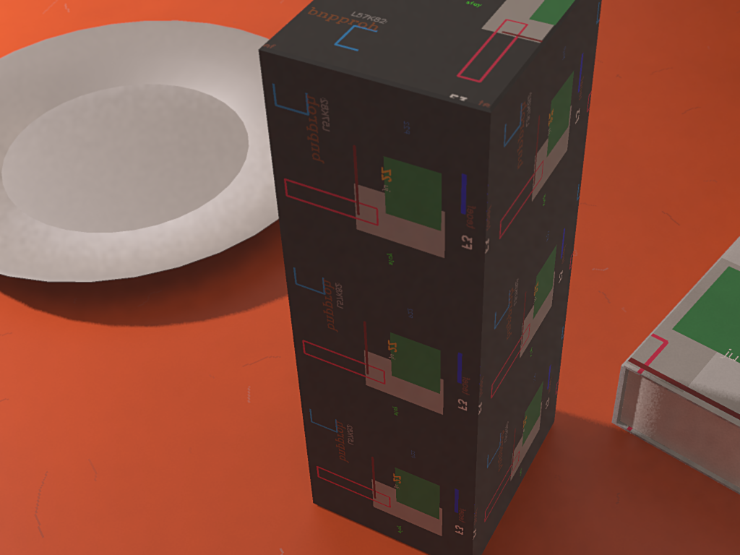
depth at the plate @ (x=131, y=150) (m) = 0.595
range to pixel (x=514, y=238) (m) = 0.323
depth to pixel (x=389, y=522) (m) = 0.413
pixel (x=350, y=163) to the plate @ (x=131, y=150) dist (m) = 0.314
